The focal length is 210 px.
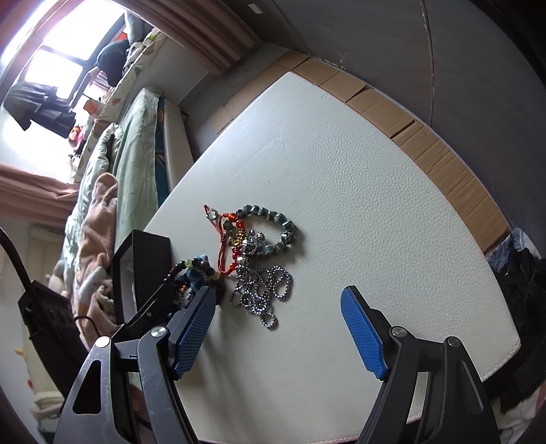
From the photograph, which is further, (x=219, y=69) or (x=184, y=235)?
(x=219, y=69)

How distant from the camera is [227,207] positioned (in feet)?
0.705

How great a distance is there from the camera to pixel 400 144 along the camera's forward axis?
0.519 m

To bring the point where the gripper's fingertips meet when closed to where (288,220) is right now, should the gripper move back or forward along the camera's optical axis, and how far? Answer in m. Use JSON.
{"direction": "forward", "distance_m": 0.037}

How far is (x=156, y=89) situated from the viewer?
3.422 feet

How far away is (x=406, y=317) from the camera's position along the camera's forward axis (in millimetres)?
108

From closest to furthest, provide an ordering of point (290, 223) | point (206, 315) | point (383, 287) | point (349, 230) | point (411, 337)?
point (411, 337) < point (206, 315) < point (383, 287) < point (349, 230) < point (290, 223)

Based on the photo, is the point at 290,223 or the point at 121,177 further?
the point at 121,177

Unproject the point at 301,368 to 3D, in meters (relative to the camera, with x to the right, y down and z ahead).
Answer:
(0.019, 0.103, 0.140)

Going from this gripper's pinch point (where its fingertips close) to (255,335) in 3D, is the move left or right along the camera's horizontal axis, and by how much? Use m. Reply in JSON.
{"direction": "left", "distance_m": 0.020}

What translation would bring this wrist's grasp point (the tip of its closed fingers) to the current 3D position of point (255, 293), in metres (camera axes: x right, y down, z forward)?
(-0.019, 0.014, 0.045)

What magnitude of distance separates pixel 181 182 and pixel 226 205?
12.1cm

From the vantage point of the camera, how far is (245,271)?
0.572 ft

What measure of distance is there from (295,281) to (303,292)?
11mm

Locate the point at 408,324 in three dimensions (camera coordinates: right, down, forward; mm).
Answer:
(84, 57, 106)

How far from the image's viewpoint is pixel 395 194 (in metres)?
0.126

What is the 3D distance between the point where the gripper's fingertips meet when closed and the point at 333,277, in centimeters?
4.2

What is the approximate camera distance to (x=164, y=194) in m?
0.603

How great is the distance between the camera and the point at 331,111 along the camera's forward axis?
16.4 centimetres

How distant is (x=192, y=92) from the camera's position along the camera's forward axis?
1261 millimetres

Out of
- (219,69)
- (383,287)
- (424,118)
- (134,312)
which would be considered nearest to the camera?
(383,287)

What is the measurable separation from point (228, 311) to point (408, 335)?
0.532 feet

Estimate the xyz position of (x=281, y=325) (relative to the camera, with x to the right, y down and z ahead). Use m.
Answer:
(0.004, 0.072, 0.157)

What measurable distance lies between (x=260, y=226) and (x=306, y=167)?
0.217 ft

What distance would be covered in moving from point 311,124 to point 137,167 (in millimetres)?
617

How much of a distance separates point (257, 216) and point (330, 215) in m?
0.070
